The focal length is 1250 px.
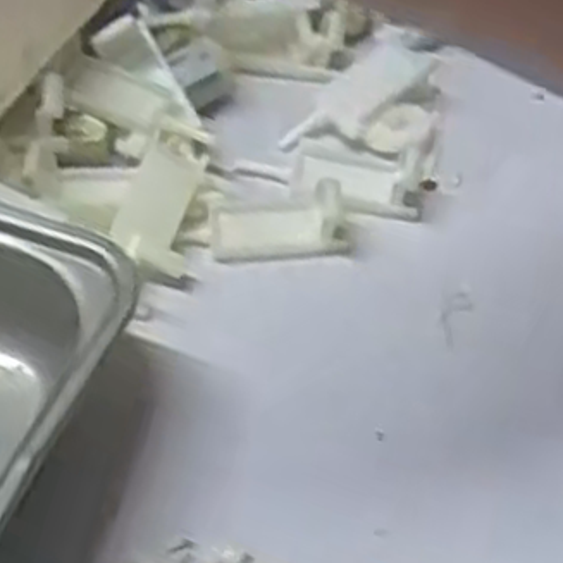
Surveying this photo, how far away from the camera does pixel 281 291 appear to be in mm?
372

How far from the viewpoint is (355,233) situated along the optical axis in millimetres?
385

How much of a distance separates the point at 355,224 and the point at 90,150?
8.5 centimetres

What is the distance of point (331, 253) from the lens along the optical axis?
0.38 m

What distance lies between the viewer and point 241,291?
1.221 ft

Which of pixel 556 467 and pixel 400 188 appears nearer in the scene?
pixel 556 467

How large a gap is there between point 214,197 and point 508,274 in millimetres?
93

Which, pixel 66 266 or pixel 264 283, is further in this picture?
pixel 264 283

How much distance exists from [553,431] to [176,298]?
11.6 centimetres

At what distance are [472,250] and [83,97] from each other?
5.06 inches

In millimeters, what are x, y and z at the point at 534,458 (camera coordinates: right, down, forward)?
(70, 49, 339)

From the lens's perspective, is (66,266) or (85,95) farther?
(85,95)

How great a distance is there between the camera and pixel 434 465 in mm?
334

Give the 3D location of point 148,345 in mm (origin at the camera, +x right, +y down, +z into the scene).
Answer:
(-38, 19, 363)

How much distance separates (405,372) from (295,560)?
0.07m

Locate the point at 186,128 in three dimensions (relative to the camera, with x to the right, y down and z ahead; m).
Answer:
(-0.029, -0.047, 0.395)

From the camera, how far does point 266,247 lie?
0.38 metres

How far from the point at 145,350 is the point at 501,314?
106mm

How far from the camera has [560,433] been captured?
1.129 feet

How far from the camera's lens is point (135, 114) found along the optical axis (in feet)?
1.29

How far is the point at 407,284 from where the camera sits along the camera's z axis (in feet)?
1.24
